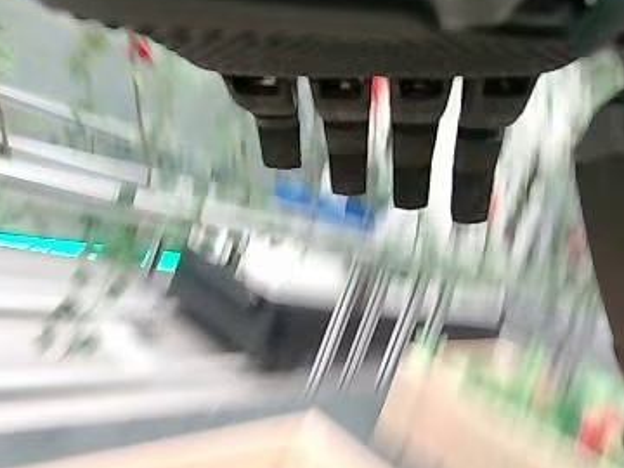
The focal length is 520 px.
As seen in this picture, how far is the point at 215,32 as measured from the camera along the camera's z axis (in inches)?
2.67

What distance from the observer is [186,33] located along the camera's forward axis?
0.225ft

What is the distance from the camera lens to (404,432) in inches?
30.47

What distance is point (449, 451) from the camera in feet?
2.34

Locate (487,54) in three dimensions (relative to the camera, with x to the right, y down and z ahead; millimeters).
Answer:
(23, -24, 68)

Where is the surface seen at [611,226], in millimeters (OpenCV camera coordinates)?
(47, -1, 78)

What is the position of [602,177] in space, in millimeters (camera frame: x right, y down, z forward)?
(44, -9, 76)

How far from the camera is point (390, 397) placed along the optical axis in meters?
0.81

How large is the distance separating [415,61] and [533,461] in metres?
0.70

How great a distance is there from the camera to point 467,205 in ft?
0.46

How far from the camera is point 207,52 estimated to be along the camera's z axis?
0.07 meters

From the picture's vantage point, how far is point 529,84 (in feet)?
0.27

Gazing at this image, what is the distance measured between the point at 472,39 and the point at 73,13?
0.05 metres

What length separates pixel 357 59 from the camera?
0.07 metres
